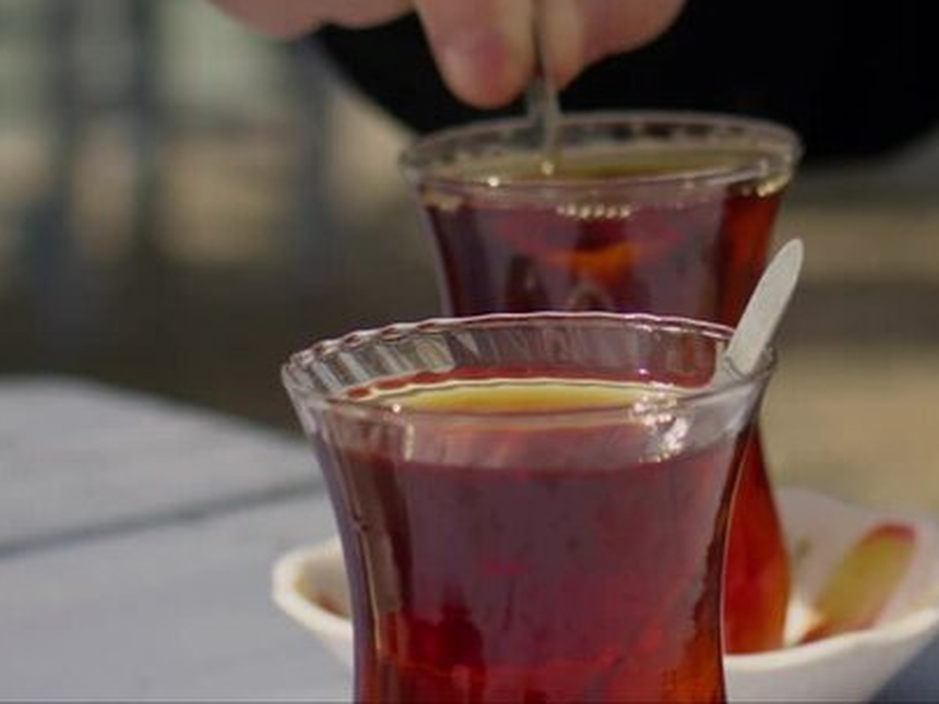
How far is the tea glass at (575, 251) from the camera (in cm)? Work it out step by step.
Endpoints: (727, 117), (727, 652)
Physical size: about 7.8 cm
Size in pixels = 652 - 117 = 535 px
Focal length: about 3980 px
Distance = focal length * physical size / size in pixels = 3980 * 7.8 / 535 = 58.0 cm
